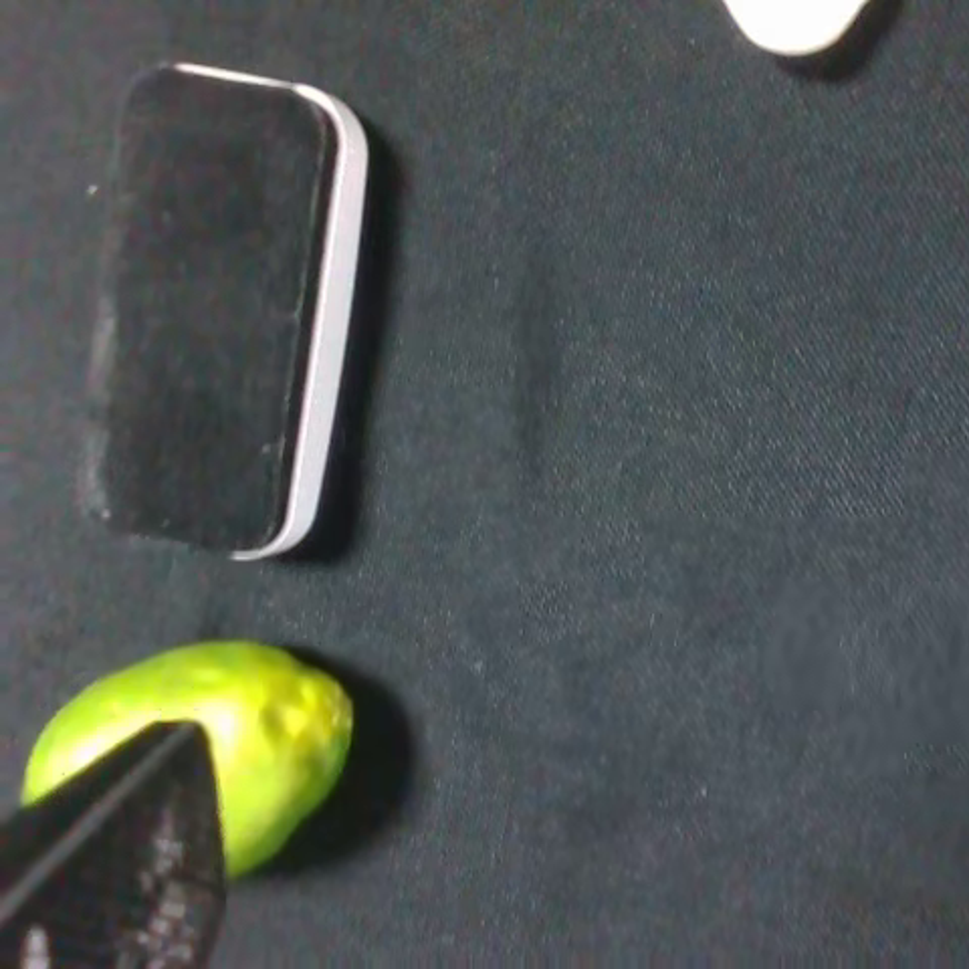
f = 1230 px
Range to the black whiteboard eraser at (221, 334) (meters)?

around 0.326 m

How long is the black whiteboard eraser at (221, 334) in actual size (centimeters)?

around 12.4 cm

